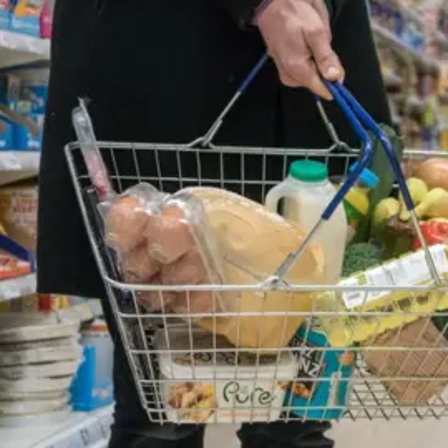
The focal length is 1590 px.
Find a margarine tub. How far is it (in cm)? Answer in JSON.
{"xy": [219, 379], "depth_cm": 153.7}
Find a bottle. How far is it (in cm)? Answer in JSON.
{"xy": [412, 272], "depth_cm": 151.1}
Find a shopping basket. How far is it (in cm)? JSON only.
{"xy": [309, 362], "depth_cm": 155.5}
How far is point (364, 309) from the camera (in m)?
1.503
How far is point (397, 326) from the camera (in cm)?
152.6
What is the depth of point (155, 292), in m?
1.508
